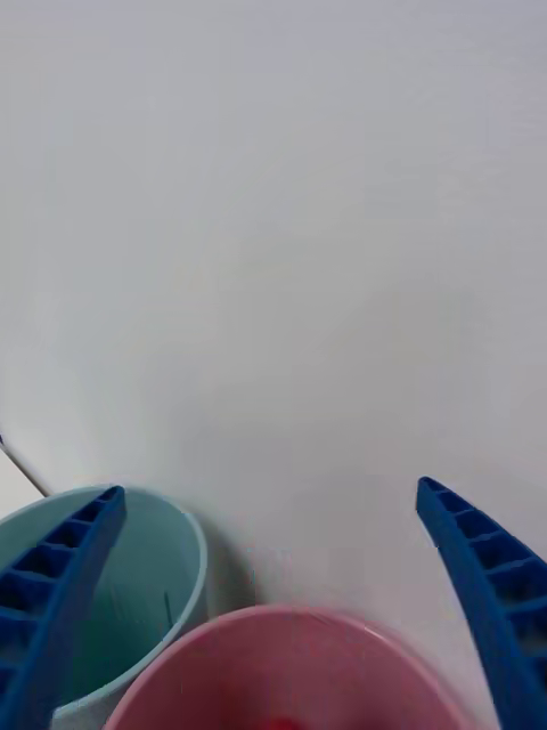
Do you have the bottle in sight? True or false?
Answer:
False.
I want to know how far the point at <508, 80> is from the camera.
Answer:
130 mm.
Which is nearest the camera out of the point at <56, 373> and the point at <132, 384>?
Answer:
The point at <132, 384>.
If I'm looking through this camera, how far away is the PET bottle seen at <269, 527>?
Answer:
This photo doesn't show any PET bottle.
